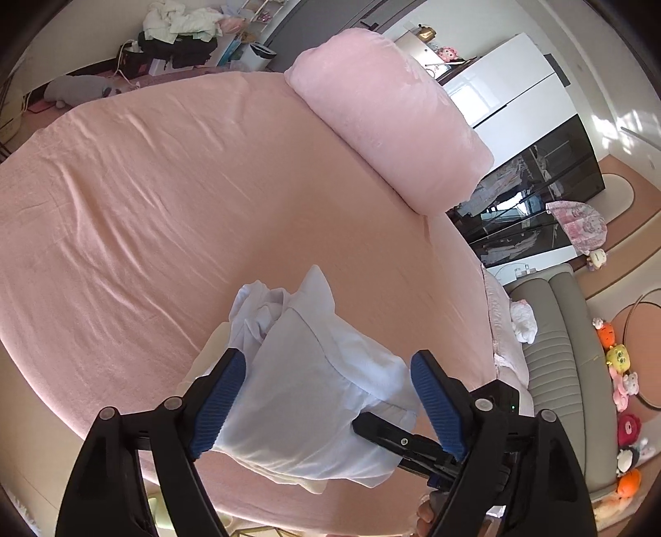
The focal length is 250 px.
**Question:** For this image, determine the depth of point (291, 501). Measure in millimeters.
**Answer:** It's roughly 220 mm from the lens.

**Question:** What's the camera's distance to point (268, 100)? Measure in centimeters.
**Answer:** Roughly 56.4 cm.

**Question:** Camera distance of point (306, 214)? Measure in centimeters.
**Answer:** About 46.1 cm from the camera.

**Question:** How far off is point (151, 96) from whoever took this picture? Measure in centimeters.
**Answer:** I'd say 30.8 cm.

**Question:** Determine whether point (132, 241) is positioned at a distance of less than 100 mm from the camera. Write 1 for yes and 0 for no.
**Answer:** 0

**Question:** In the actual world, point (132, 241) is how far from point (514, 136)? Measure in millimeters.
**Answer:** It's about 2177 mm.

